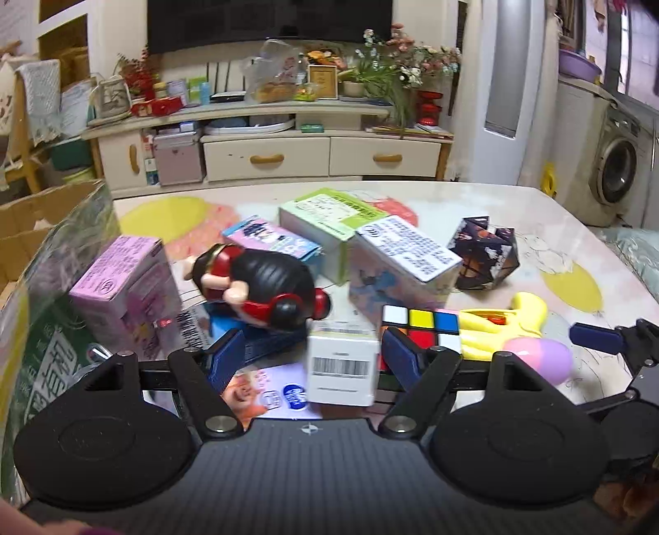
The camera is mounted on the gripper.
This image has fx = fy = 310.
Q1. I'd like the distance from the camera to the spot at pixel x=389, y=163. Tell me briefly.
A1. Estimated at 1.294 m.

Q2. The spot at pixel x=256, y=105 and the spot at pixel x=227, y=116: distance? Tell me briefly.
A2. ~0.132 m

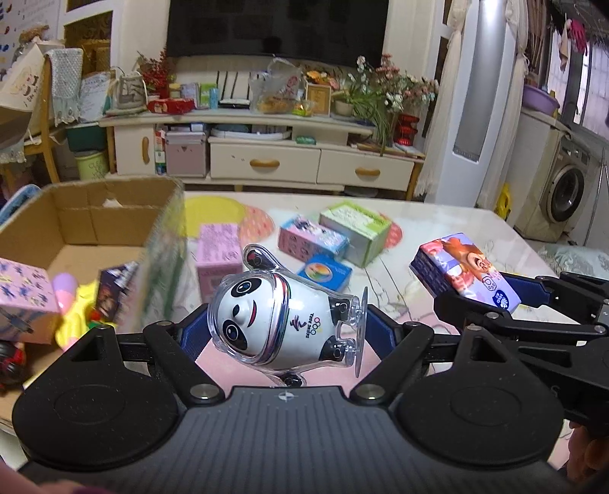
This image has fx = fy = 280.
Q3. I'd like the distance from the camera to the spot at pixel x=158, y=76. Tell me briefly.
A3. Estimated at 1.208 m.

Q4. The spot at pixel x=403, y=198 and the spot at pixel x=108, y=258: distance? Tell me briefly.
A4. ~1.562 m

